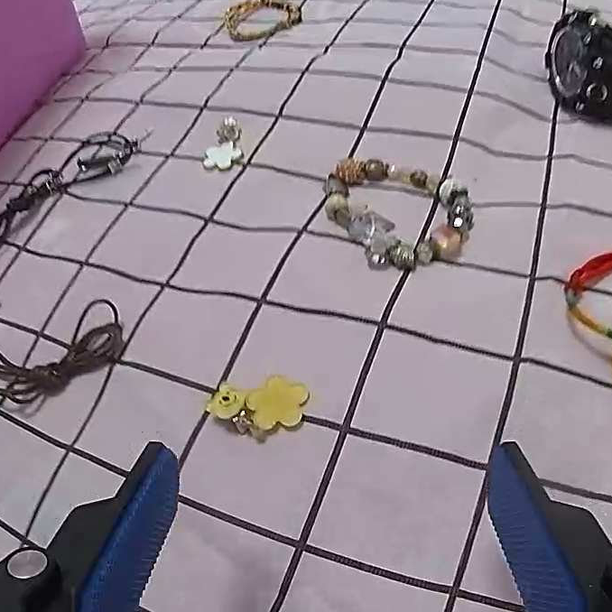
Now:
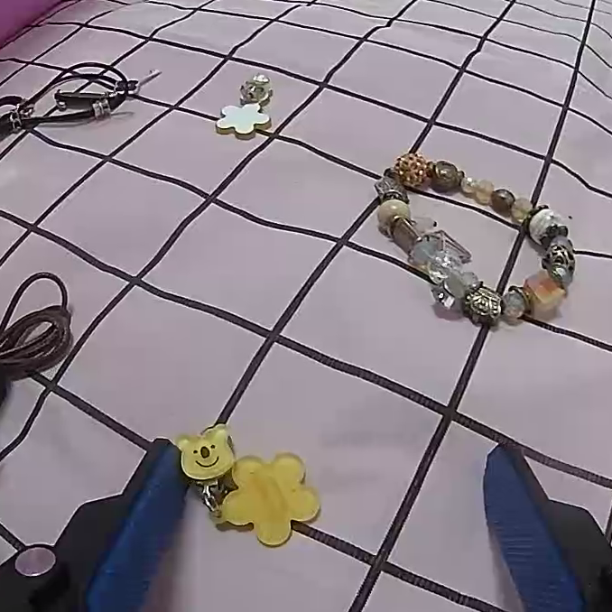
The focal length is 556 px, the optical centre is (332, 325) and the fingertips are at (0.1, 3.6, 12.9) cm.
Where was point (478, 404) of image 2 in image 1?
[402, 318]
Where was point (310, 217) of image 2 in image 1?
[279, 218]
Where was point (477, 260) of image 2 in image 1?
[400, 226]
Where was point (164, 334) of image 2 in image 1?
[187, 319]
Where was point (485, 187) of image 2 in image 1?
[404, 171]
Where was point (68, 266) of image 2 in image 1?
[116, 286]
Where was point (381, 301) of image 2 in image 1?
[331, 265]
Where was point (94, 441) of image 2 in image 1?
[157, 392]
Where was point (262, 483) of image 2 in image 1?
[268, 398]
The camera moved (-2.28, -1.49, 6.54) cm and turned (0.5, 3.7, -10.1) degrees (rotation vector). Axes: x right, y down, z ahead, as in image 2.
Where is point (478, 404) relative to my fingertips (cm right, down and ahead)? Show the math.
Same point in image 1: (402, 318)
Lens distortion: small
With the camera's turn undone = (402, 318) rotated by (-0.5, -3.7, 10.1) degrees = (366, 332)
Shift in x = 366 - 478 = -112 px
Pixels from centre = 366 - 332 = 34 px
Depth = (focal length * move right - pixels from centre * move ahead) / shift = (556 * (-2.28) - 34 * 6.54) / (-112) = (-1267.68 - 222.36) / (-112) = -1490.04 / (-112) = 13.3 cm
Right of the camera ≈ 3.6 cm
Down from the camera ≈ 2.0 cm
From the fingertips = (right, down, depth) - fingertips = (3.6, 2.0, 13.3) - (0.1, 3.6, 12.9) = (3.5, -1.6, 0.4) cm
Is that point where the fingertips would close? maybe
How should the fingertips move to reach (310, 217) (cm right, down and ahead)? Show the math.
Same point in image 1: (279, 218)
Lens distortion: small
With the camera's turn undone = (279, 218) rotated by (-0.5, -3.7, 10.1) degrees = (262, 211)
Shift in x = 262 - 310 = -48 px
Pixels from centre = 262 - 332 = -70 px
Depth = (focal length * move right - pixels from centre * move ahead) / shift = (556 * (-2.28) - (-70) * 6.54) / (-48) = (-1267.68 - (-457.8)) / (-48) = -809.88 / (-48) = 16.9 cm
Right of the camera = (x - centre x) * depth / focal length = (310 - 332) * 16.9 / 556 = -0.7 cm
Down from the camera = (y - centre y) * depth / focal length = (217 - 325) * 16.9 / 556 = -3.3 cm
From the fingertips = (right, down, depth) - fingertips = (-0.7, -3.3, 16.9) - (0.1, 3.6, 12.9) = (-0.8, -6.9, 4.0) cm
Is that point where the fingertips would close? no
